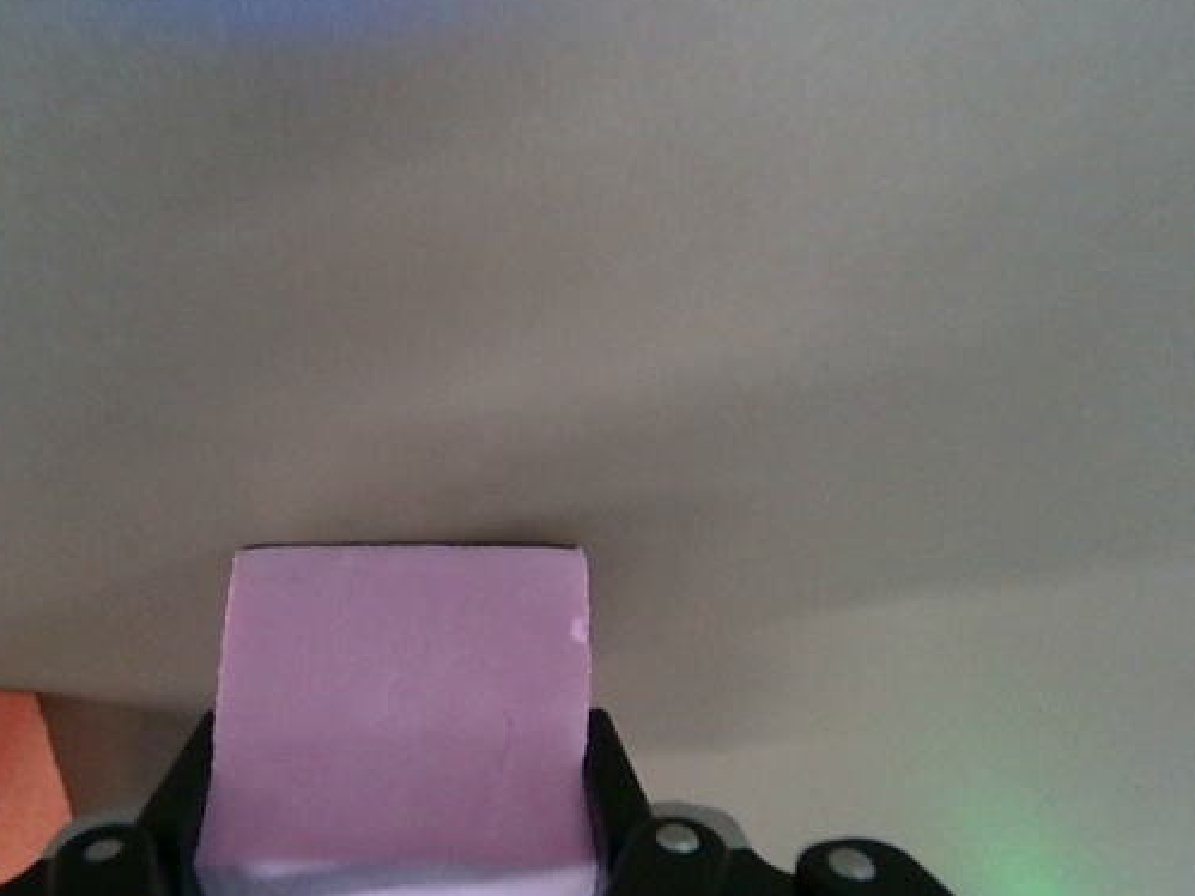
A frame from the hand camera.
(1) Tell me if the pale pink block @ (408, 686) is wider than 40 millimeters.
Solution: Yes
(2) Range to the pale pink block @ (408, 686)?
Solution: ~14.5 centimeters
